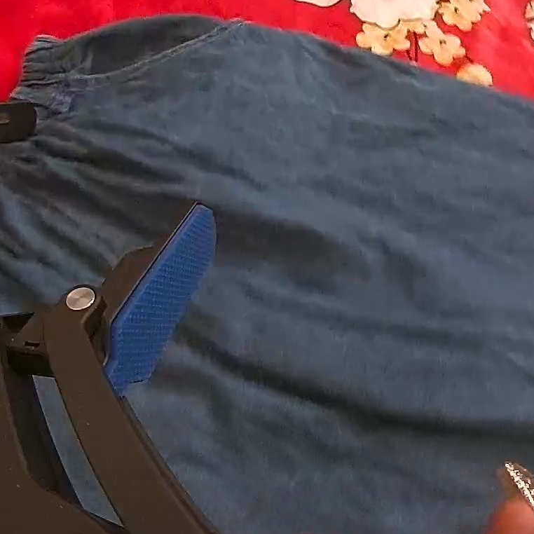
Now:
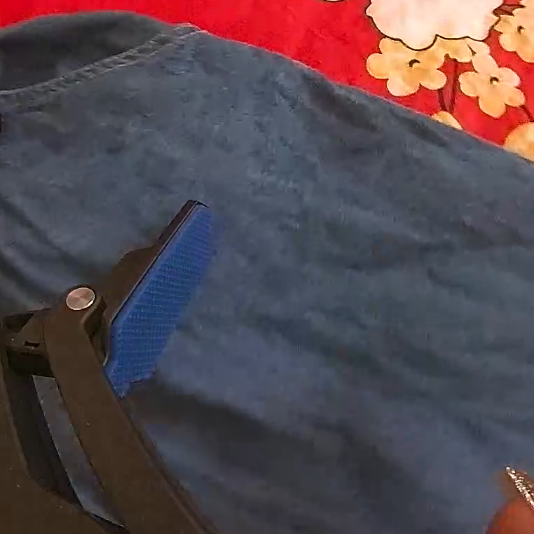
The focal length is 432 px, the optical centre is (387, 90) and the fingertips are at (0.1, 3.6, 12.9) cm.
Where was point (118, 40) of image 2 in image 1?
[186, 32]
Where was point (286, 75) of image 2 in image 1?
[309, 42]
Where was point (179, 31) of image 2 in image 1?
[232, 23]
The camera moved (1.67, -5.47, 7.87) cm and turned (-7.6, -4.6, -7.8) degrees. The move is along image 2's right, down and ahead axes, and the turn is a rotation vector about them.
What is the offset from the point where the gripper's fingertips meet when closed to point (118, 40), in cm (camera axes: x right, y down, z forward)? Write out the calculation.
Same point in image 1: (186, 32)
Lens distortion: too large to triangulate
Estimated depth ≈ 13.6 cm
Right of the camera ≈ -9.9 cm
Down from the camera ≈ -1.8 cm
From the fingertips = (right, down, depth) - fingertips = (-9.9, -1.8, 13.6) - (0.1, 3.6, 12.9) = (-10.0, -5.4, 0.7) cm
If I closed now, would that point be between the fingertips? no
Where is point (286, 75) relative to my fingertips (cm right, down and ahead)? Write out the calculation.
Same point in image 1: (309, 42)
Lens distortion: small
With the camera's turn undone = (309, 42) rotated by (7.6, 4.6, 7.8) degrees = (354, -24)
Shift in y = -24 - 75 = -99 px
Pixels from centre = -24 - 90 = -114 px
Depth = (focal length · move down - pixels from centre · move ahead) / shift = (432 · (-5.47) - (-114) · 7.87) / (-99) = (-2363.04 - (-897.18)) / (-99) = -1465.86 / (-99) = 14.8 cm
Right of the camera = (x - centre x) · depth / focal length = (286 - 387) · 14.8 / 432 = -3.5 cm
Down from the camera = (y - centre y) · depth / focal length = (75 - 90) · 14.8 / 432 = -0.5 cm
From the fingertips = (right, down, depth) - fingertips = (-3.5, -0.5, 14.8) - (0.1, 3.6, 12.9) = (-3.6, -4.1, 1.9) cm
If I closed now, would that point be between the fingertips? no
